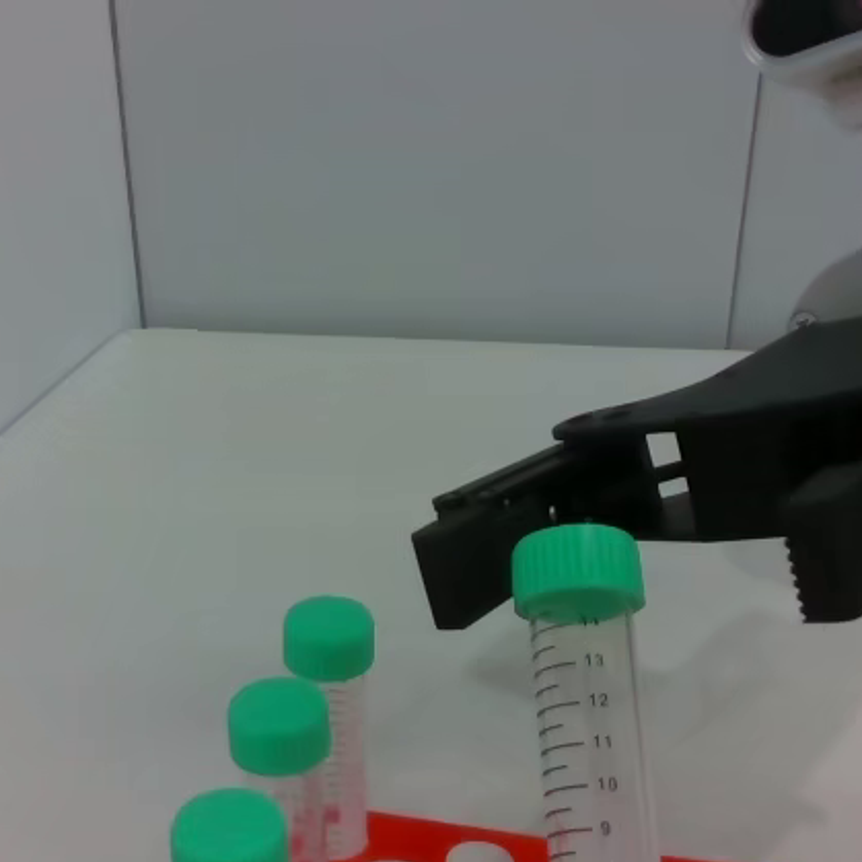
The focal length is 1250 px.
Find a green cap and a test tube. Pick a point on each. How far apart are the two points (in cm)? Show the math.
Green cap: at (231, 834), depth ~ 21.8 cm
Test tube: at (276, 714), depth ~ 24.9 cm
Offset across the image ~ 1.7 cm
Depth offset = 24.9 - 21.8 = 3.1 cm
Total distance = sqrt(offset across the image**2 + depth offset**2) = sqrt(1.7**2 + 3.1**2) = 3.5 cm
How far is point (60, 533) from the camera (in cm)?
56.5
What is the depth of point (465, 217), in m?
0.76
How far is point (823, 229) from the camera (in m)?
0.73
